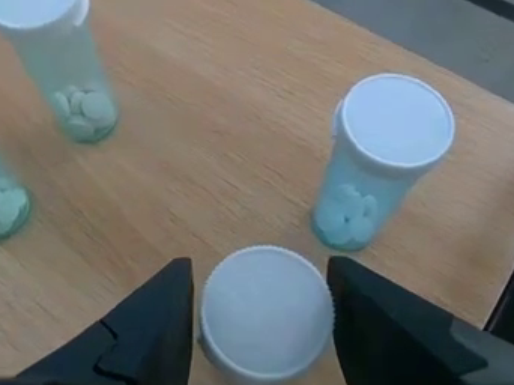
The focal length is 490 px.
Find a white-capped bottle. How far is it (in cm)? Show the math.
Pixel: (265, 316)
Edges: (218, 367), (310, 264)
Size in pixels = √((310 - 218)² + (367 - 264)²) = 138 px
True size ≈ 2.6 cm
Depth = focal length · true size / size in pixels = 490 · 2.6 / 138 = 9.2 cm
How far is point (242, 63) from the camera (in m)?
0.20
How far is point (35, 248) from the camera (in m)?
0.17
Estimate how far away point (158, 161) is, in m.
0.18
